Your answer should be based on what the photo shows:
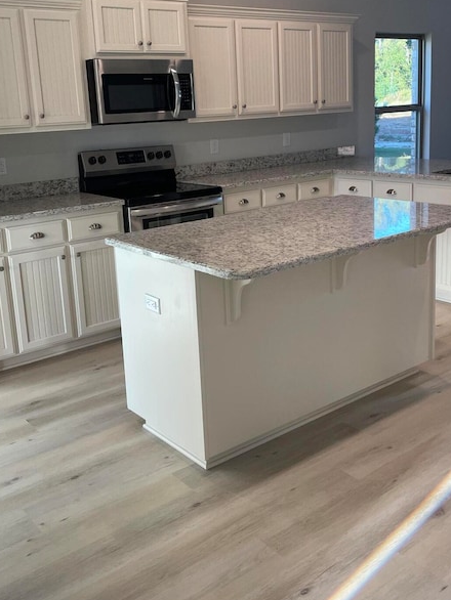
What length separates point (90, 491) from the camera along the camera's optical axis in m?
2.60

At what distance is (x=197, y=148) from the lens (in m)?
5.02

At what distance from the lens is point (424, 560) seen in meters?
2.12

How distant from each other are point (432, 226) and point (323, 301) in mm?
572

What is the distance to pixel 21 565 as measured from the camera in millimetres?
2220

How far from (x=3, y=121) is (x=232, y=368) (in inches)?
85.1

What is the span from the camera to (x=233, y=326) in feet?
8.57

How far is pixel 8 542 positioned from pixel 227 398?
0.93 meters

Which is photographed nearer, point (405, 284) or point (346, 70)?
point (405, 284)

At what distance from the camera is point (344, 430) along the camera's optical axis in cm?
294

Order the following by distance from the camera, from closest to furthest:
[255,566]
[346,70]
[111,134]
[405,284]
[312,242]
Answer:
[255,566] < [312,242] < [405,284] < [111,134] < [346,70]

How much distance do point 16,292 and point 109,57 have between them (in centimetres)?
158

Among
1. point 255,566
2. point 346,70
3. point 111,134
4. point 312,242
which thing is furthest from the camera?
point 346,70

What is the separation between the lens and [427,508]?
2375 millimetres

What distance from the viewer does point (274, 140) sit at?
5.51 metres

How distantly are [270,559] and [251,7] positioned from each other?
4.19 metres

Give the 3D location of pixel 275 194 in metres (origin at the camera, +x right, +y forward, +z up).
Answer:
(0.37, 4.83, 0.80)

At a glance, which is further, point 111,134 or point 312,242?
point 111,134

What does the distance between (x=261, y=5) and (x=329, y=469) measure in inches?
156

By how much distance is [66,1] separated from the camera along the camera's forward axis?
380 centimetres

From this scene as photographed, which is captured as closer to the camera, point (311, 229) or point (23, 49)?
point (311, 229)

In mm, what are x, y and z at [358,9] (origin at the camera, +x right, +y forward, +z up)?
(1221, 5781, 2671)

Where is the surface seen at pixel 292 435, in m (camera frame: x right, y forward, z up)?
(0.30, 2.92, -0.60)
